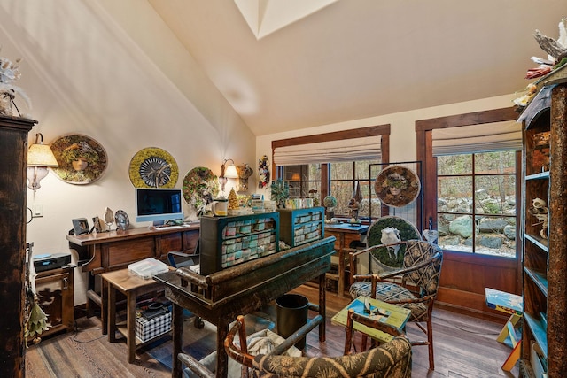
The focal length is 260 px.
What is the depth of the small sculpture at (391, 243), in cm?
284.0
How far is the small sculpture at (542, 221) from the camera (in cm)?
150.8
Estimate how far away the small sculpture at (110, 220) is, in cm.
279.9
